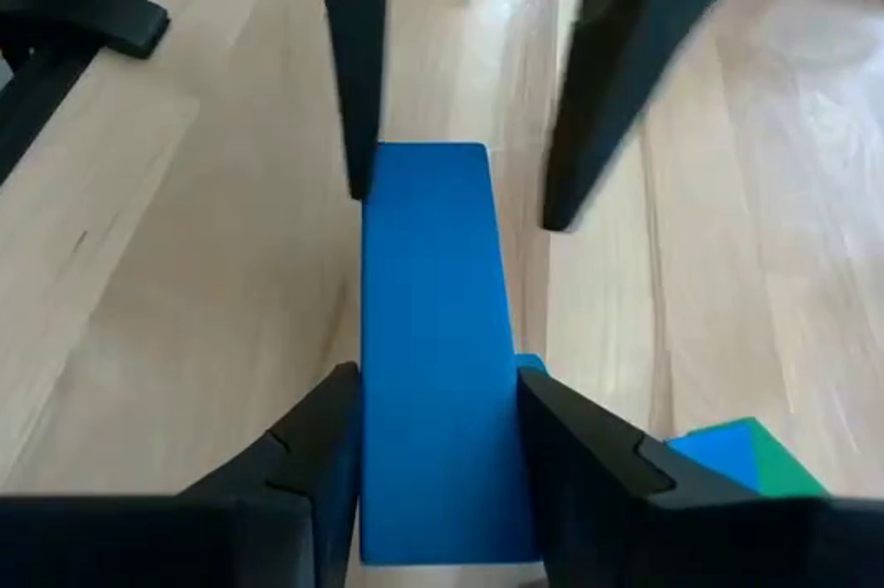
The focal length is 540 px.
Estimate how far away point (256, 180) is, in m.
0.188
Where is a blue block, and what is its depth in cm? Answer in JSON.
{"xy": [445, 512], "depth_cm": 8.8}
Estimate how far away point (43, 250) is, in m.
0.161
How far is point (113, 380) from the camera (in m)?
0.147
